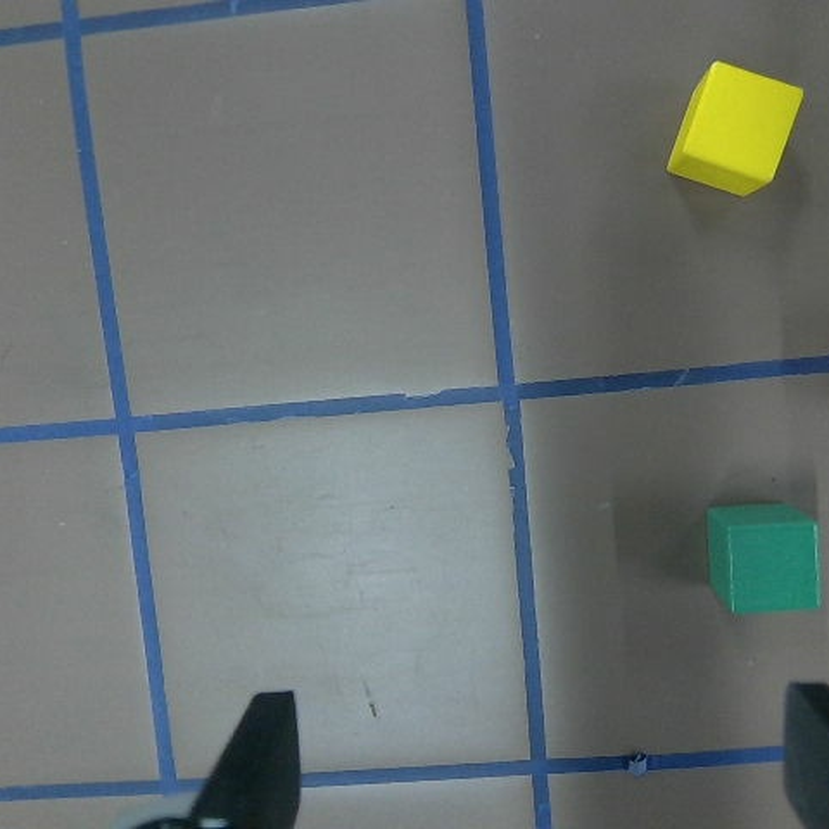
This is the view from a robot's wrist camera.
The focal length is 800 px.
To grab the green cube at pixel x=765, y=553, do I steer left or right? right
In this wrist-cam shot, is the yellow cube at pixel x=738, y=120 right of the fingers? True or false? True.
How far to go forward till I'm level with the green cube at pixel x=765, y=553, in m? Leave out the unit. 0.272
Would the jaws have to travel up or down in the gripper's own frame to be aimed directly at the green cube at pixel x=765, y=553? down
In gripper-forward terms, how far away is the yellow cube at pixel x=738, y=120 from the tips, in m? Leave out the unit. 0.275
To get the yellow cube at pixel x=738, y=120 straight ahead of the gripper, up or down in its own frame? up
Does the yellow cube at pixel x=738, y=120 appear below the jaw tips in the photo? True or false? False.
